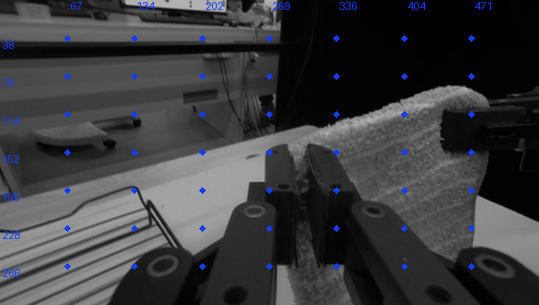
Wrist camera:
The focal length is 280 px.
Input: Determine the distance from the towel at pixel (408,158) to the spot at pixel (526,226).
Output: 0.448 meters
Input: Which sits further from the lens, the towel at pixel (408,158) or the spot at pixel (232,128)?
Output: the spot at pixel (232,128)
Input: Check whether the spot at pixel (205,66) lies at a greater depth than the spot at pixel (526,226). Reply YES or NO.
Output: YES
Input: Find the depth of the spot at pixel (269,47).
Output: 1.309 meters
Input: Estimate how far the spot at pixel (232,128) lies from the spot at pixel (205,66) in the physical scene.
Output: 0.499 meters
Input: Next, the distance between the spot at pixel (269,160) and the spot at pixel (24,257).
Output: 0.352 meters
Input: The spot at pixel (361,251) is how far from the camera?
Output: 0.064 meters
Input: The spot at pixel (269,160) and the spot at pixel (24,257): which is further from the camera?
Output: the spot at pixel (24,257)
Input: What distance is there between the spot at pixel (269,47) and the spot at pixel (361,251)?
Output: 1.350 meters
